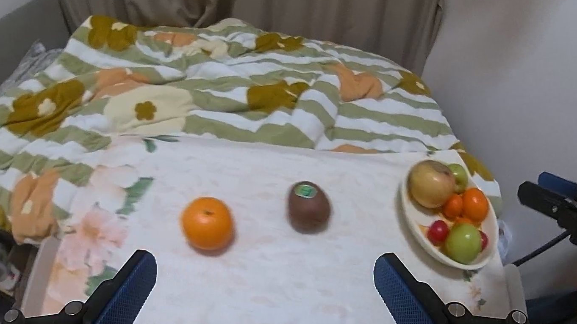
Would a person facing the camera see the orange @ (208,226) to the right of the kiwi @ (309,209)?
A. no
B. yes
B
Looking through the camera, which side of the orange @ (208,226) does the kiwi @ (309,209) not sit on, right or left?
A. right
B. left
B
